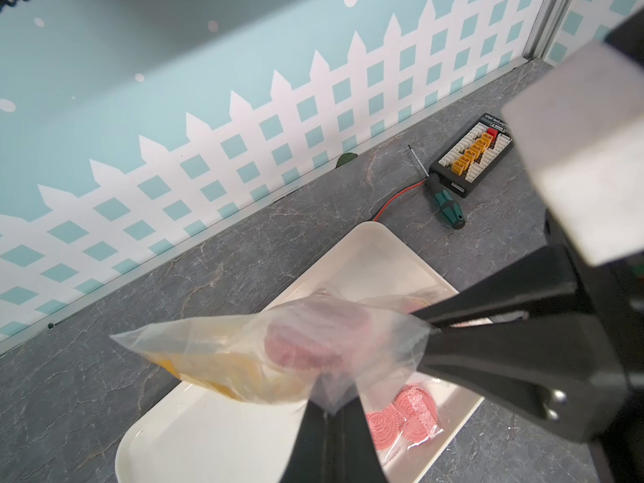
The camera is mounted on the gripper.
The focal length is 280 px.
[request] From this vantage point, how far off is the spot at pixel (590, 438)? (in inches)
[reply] Approximately 4.3 inches.
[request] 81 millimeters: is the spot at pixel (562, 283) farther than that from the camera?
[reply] Yes.
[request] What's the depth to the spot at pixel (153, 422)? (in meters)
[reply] Approximately 0.327 meters.
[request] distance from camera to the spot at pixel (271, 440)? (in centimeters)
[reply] Approximately 30.9 centimeters.
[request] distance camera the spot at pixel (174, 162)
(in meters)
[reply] Approximately 0.383 meters.
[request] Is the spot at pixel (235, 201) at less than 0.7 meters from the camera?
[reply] Yes.
